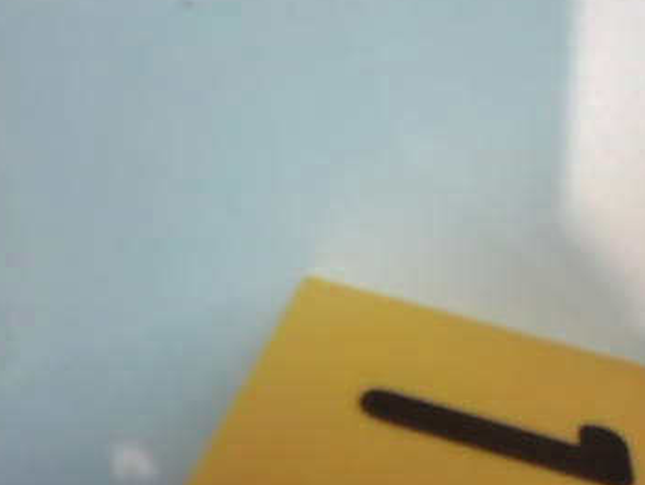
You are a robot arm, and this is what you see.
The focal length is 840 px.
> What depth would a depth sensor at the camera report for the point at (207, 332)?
Its depth is about 5.0 inches.
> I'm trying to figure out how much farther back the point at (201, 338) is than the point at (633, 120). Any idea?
My estimate is 0.9 inches.
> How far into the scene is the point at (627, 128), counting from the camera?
4.2 inches.
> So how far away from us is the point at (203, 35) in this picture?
That's 4.4 inches.
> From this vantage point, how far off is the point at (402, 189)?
About 4.5 inches from the camera.
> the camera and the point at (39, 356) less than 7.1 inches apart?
yes
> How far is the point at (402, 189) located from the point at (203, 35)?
About 1.3 inches apart.
